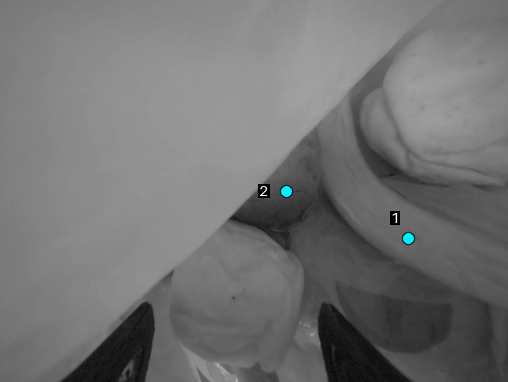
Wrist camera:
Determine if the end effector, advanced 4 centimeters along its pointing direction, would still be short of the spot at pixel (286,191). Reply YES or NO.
NO.
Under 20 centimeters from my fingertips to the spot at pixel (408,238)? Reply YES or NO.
YES.
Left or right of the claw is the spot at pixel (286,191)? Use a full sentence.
With the gripper as reference, the spot at pixel (286,191) sits to the right.
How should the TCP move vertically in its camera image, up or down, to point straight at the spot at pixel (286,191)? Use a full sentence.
As shown by the wrist cam, the gripper reaches the spot at pixel (286,191) in aim by moving up.
